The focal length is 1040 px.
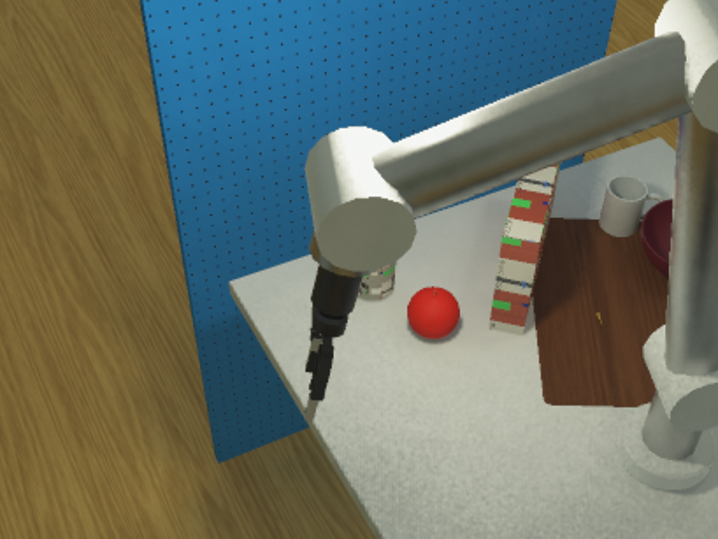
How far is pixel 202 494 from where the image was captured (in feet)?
7.384

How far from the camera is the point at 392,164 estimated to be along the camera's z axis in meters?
1.018

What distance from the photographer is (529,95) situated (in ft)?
3.238

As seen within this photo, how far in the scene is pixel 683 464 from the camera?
1365 millimetres

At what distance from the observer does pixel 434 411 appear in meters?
1.471

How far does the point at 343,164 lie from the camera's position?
1031 millimetres

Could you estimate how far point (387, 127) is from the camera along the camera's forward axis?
1.886 meters

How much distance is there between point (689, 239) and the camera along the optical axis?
1.091m

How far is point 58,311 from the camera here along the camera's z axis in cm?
263.1
